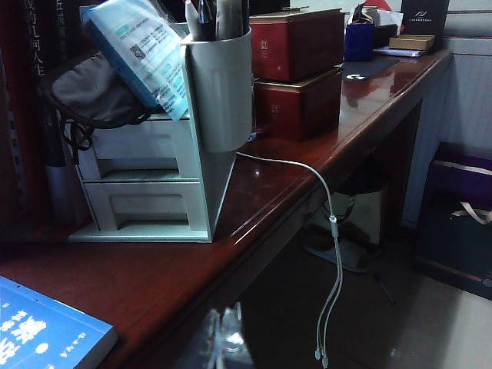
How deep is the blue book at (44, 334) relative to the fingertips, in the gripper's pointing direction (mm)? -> ~93 mm
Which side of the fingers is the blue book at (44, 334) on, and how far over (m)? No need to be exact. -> Left: 0.14 m
